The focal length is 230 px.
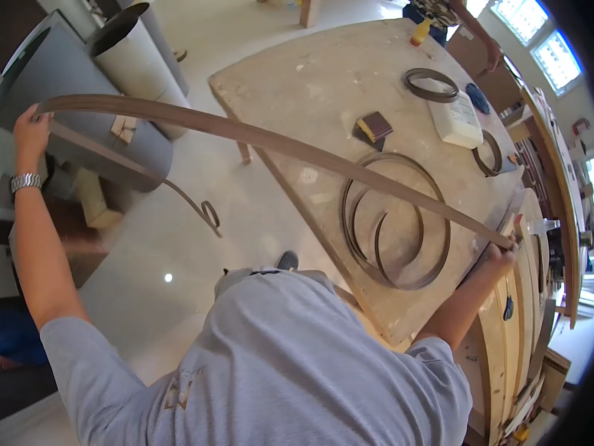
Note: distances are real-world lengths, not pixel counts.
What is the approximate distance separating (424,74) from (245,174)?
3.738 ft

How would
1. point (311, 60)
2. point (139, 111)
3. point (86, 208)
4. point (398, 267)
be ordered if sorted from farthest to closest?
point (86, 208)
point (311, 60)
point (398, 267)
point (139, 111)

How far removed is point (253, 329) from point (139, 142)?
1.10 m

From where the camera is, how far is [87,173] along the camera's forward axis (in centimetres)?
94.5

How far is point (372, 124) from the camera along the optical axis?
0.62 metres

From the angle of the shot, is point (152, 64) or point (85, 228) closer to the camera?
point (152, 64)

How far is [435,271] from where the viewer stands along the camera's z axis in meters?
0.60

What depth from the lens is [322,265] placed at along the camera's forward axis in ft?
4.60

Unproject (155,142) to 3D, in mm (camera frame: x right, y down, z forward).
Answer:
(-777, -460, 1046)

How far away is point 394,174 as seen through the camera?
640mm

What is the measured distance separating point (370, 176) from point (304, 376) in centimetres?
25.6

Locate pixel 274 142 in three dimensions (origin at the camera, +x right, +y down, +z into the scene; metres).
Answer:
(-0.024, -0.091, 0.247)

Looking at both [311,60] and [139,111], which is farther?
[311,60]

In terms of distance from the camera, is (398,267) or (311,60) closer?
(398,267)

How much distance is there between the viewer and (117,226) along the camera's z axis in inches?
44.63

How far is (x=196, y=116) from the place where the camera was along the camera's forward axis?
0.21 m

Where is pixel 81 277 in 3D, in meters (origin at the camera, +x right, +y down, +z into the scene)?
(-1.579, 0.417, 1.092)

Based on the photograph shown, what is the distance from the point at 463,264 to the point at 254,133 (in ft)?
2.45

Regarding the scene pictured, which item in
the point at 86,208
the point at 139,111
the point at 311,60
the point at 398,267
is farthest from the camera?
the point at 86,208

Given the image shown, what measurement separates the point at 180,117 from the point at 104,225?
1450 millimetres

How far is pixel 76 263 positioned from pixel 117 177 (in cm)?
75.1

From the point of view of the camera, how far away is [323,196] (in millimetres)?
604

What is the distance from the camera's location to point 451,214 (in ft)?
1.09
